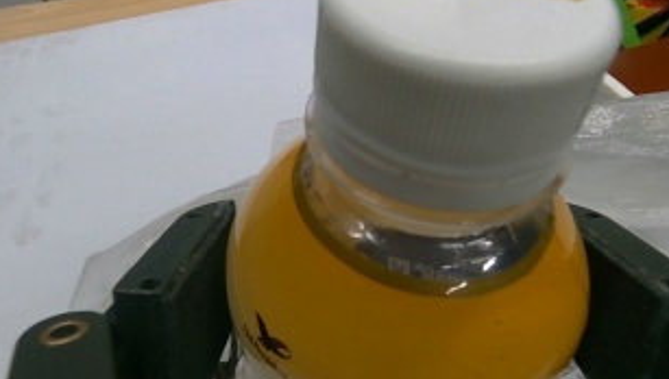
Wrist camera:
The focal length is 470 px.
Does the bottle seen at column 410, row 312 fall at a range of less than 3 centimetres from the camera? no
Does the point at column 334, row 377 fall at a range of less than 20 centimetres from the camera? yes
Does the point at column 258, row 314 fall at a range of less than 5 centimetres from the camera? no
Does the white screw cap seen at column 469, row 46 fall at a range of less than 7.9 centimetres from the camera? yes
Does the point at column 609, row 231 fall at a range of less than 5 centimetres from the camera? no
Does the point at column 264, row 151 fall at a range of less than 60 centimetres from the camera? yes
